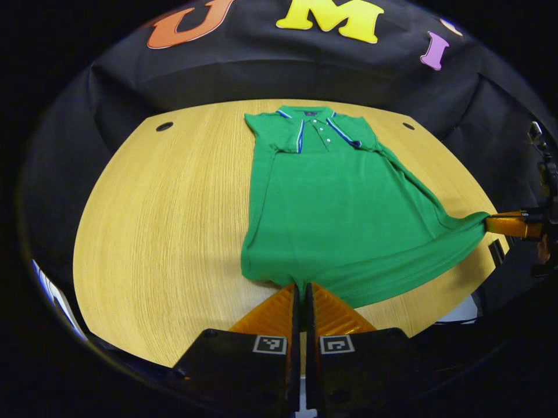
### What's the distance between point <231, 232> and point <241, 238>, in cm?
1.7

### Tell me the distance from the camera to point <231, 232>. In cm, please.
22.9

### depth from camera for point <278, 131>
In cm, please.
36.8

### Work out how far point <208, 96> is from the camera's viewpoint. In cm, please.
47.7

### Tell me the distance from the camera to point <314, 271>. In cm, please.
19.7

### Tell me how far into the scene point <241, 238> sits, measured from the camera. In cm, please.
22.6

### What's the distance to point <323, 130> from the camera position, in cm?
38.7

